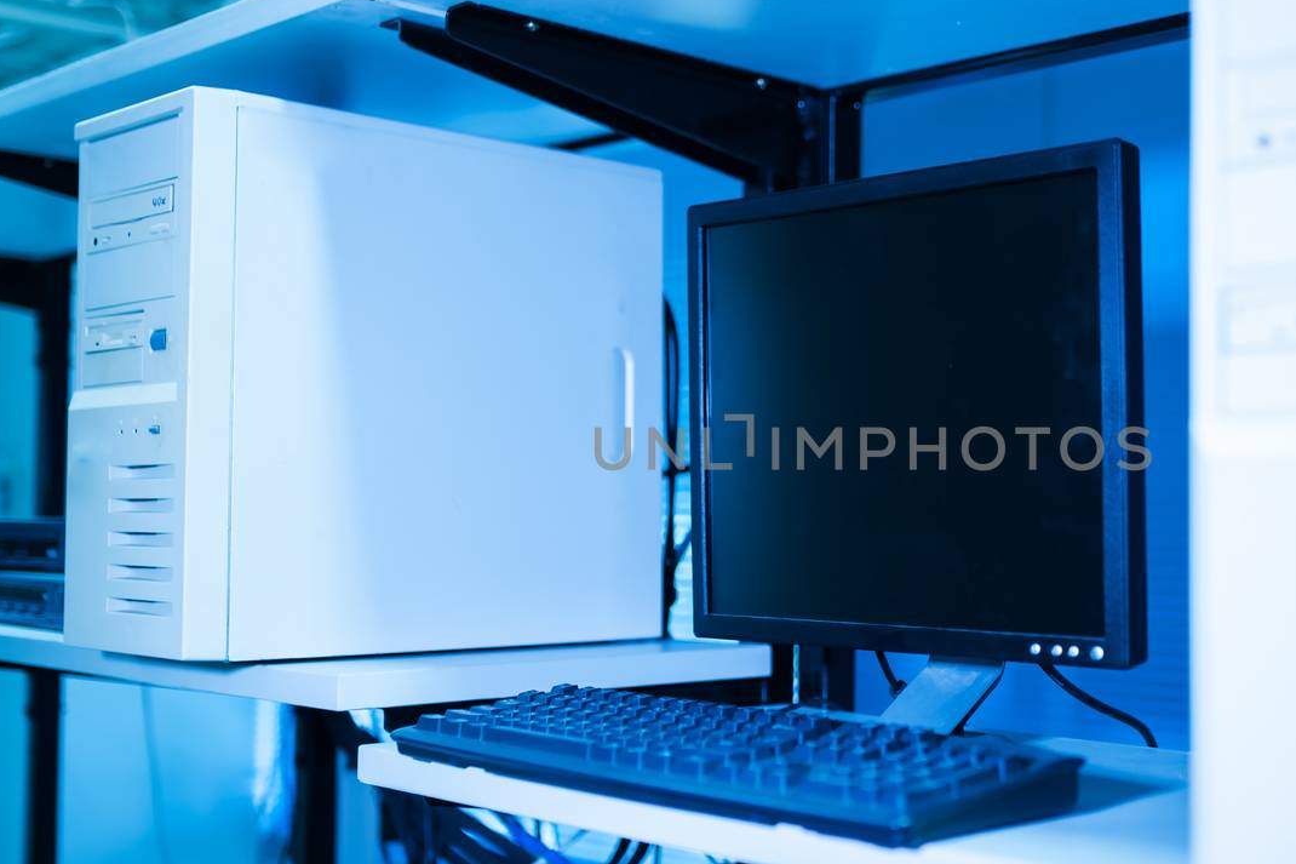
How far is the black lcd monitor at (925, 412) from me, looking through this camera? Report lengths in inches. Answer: Estimated at 56.8 in.
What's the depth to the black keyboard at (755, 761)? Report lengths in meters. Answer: Somewhere near 1.218 m.
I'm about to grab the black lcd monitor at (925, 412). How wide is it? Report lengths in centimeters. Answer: Close to 32.3 cm.
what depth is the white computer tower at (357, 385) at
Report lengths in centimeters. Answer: Looks like 155.1 cm.
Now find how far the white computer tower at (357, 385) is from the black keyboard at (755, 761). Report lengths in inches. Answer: ~19.8 in
